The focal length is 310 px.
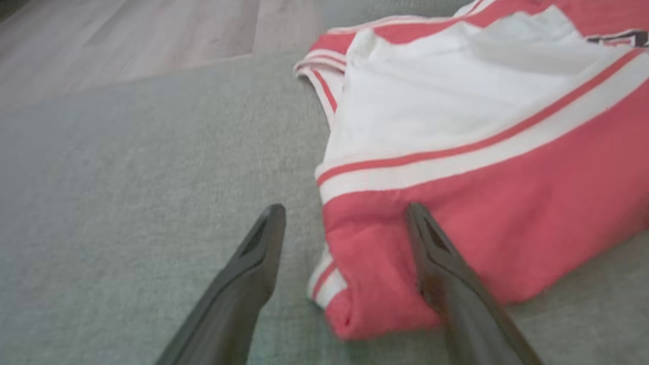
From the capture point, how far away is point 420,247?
8.3cm

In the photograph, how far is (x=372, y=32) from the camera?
181mm

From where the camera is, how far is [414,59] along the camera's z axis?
160 mm

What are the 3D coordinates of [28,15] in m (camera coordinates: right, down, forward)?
(-1.602, -0.906, 1.690)

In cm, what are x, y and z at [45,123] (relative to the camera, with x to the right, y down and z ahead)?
(-19.5, -4.2, 22.1)

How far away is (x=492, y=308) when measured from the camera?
0.07 meters

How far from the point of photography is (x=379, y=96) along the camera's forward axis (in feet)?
0.46

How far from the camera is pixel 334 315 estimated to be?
0.09m

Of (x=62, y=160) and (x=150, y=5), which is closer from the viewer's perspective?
(x=62, y=160)

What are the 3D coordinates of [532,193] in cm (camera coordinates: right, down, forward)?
(6.7, 0.3, 9.5)

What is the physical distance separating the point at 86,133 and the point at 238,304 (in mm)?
189

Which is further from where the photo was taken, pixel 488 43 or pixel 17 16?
pixel 17 16

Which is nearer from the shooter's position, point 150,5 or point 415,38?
point 415,38

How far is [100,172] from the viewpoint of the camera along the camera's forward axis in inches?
6.44

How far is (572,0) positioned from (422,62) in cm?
18.0

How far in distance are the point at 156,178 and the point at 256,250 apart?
0.305 feet

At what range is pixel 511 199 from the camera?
0.312 ft

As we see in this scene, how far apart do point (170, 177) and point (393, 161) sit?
4.12 inches

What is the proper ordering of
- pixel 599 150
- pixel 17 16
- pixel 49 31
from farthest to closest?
pixel 17 16
pixel 49 31
pixel 599 150

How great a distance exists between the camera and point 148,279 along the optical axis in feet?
0.37

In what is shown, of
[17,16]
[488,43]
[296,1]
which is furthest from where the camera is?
[17,16]

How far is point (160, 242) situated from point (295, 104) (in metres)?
0.10

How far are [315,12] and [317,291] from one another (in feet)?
4.20
